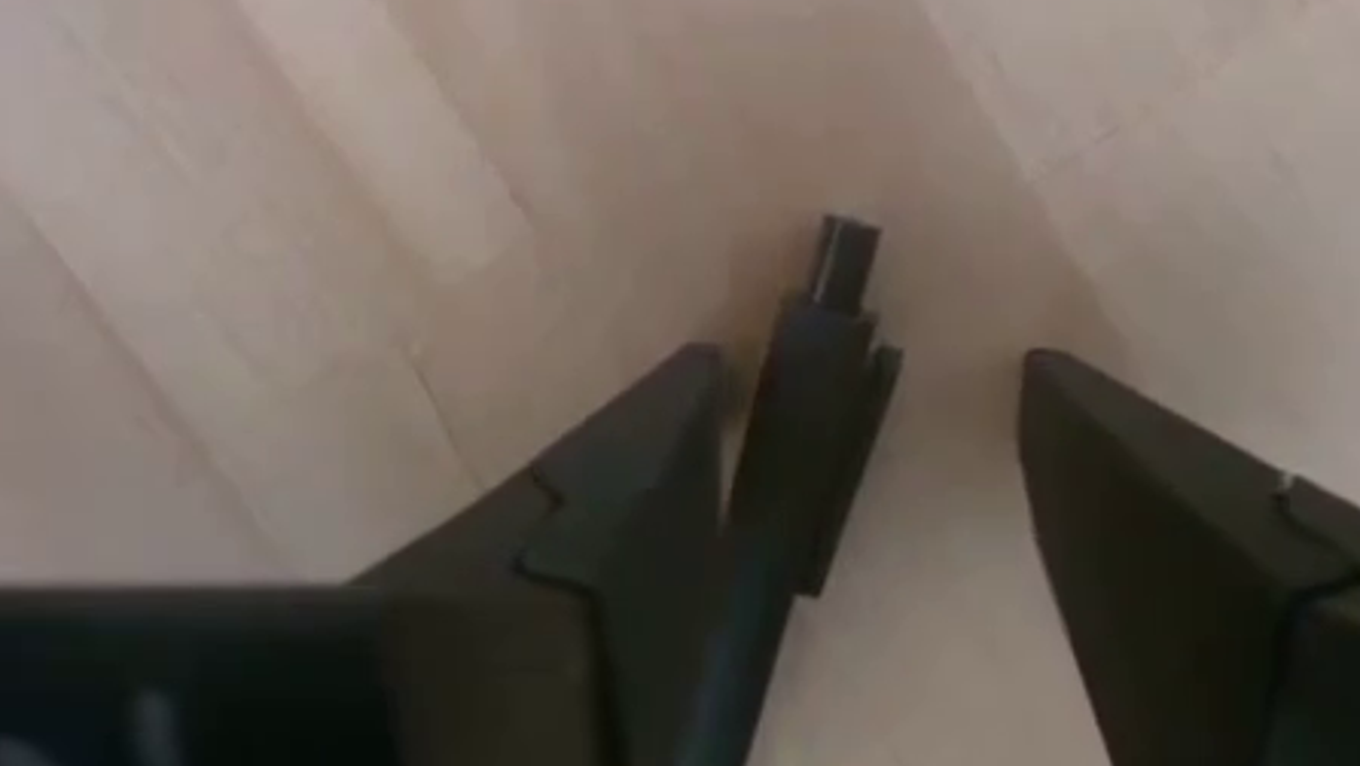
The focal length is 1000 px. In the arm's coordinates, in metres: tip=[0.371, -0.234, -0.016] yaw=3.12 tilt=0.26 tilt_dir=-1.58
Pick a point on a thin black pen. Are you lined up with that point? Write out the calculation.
Thin black pen: pixel (824, 367)
Going straight down, the gripper lands at: (870, 421)
Offset right in the image: about -0.006 m
Offset up in the image: about 0.008 m
Image right, in the arm's axes = (cos(yaw), sin(yaw)) = (cos(3.12), sin(3.12)) = (-1.000, 0.022)
Image up, in the arm's axes = (-sin(yaw), cos(yaw)) = (-0.022, -1.000)
Move = offset right * image right + offset up * image up = -0.006 * (-1.000, 0.022) + 0.008 * (-0.022, -1.000) = (0.006, -0.008) m
New position = tip + move = (0.371, -0.234) + (0.006, -0.008) = (0.377, -0.242) m
Distance to move = sqrt(0.006^2 + (-0.008)^2) = 0.010 m
Lined up (within 0.02 m)? 0.010 < 0.02, so yes
